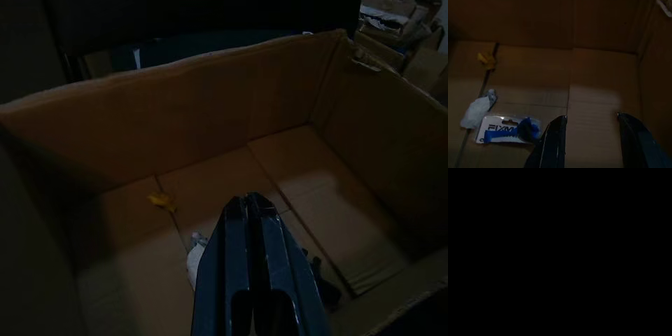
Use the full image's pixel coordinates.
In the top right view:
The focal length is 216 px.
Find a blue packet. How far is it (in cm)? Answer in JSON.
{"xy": [507, 129], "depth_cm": 34.5}
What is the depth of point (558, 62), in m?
0.417
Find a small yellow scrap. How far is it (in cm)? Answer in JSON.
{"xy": [487, 59], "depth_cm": 40.3}
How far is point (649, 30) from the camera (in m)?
0.356
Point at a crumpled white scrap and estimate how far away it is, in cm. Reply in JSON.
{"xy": [477, 110], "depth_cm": 35.7}
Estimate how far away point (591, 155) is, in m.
0.330
